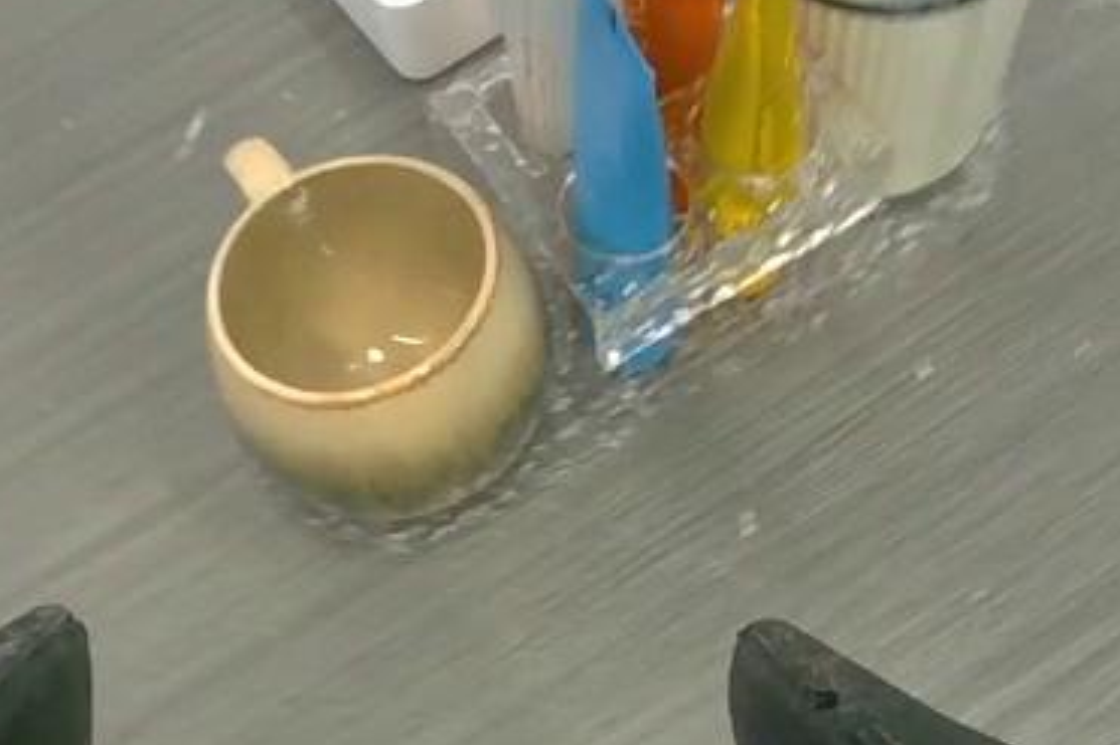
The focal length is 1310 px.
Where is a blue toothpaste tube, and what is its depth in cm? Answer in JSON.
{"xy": [617, 116], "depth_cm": 32.9}
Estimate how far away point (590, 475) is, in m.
0.432
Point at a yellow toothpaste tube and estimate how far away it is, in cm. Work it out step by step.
Position in the image: (753, 70)
Opposite edges: (703, 83), (802, 89)
Size in the image = sqrt((802 - 703)^2 + (89 - 83)^2) = 99 px
Actual size: about 2.8 cm
Depth = focal length * actual size / size in the image = 1310 * 2.8 / 99 = 37.1 cm
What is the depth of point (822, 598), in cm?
40.1
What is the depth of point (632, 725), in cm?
39.6
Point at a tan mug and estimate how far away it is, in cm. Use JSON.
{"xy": [366, 342], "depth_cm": 44.4}
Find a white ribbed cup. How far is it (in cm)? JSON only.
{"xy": [928, 70], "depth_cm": 38.3}
